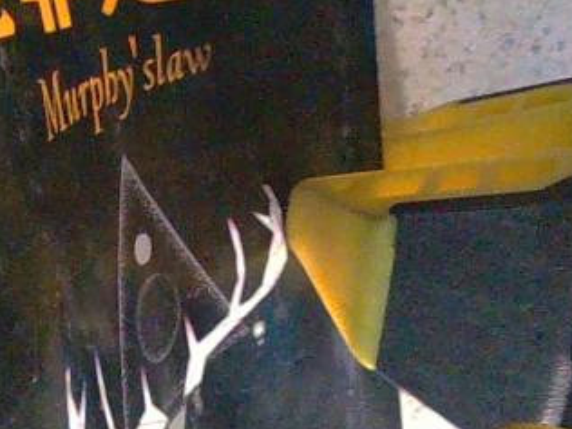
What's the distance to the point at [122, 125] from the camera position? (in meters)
about 0.125 m

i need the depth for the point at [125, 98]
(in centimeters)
about 12.6 cm

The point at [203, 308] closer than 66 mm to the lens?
nope

